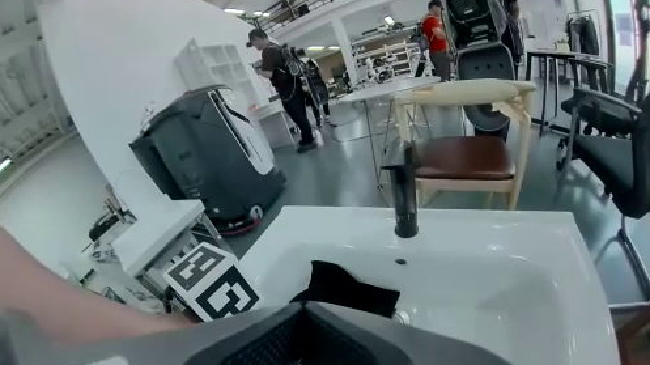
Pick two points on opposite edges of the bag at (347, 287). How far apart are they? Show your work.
True size ≈ 20.1 cm
Edge pixels: (310, 282), (400, 296)
Size in the image = √((400 − 310)² + (296 − 282)²) = 91 px
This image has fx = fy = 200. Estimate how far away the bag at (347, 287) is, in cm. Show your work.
Distance = focal length × true size / size in the image = 200 × 20.1 / 91 = 44.2 cm
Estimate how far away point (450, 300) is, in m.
0.31
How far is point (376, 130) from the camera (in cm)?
240.2
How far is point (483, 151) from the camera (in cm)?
53.4
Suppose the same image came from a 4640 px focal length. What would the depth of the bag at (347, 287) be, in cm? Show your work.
Distance = focal length × true size / size in the image = 4640 × 20.1 / 91 = 1024.9 cm
